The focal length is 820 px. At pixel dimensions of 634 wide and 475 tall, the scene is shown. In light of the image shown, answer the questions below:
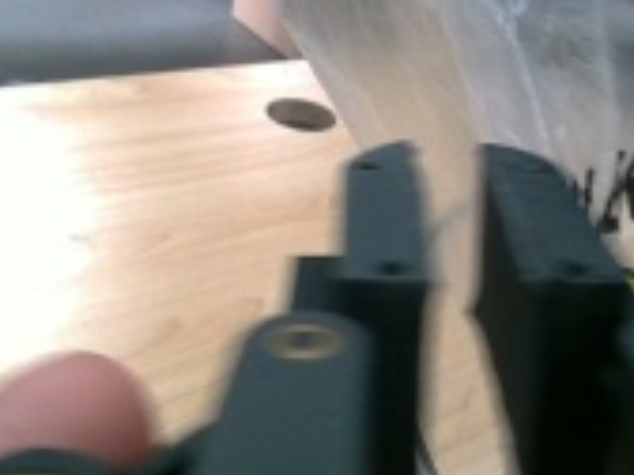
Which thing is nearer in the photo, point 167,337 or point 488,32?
point 488,32

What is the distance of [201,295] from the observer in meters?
0.39

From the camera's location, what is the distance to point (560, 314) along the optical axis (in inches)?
3.11

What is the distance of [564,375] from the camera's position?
0.08m

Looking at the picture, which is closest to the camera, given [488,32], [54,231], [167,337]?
[488,32]

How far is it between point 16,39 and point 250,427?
6.921 ft

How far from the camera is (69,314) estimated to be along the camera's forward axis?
36.7cm

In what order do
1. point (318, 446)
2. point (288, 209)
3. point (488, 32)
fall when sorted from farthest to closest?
point (288, 209), point (488, 32), point (318, 446)

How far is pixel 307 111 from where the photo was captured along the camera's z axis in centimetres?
57.6

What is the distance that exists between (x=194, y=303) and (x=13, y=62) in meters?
1.69

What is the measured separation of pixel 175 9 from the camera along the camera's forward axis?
7.641 ft

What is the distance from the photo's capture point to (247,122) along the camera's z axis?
0.55 meters

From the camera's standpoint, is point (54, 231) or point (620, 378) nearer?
point (620, 378)

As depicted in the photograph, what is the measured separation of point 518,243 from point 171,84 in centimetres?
51.3

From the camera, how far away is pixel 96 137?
49.7cm

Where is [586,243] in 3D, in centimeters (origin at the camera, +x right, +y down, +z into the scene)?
(2.9, 0.1, 8.6)

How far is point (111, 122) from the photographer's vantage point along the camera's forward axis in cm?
51.4

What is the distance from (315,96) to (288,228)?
17.9cm

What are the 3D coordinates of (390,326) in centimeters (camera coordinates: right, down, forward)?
(0.7, 0.9, 8.2)

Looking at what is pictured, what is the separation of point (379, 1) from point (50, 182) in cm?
32.2

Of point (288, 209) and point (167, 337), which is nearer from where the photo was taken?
point (167, 337)

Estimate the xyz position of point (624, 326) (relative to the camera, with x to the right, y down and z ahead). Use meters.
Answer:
(0.029, 0.008, 0.077)
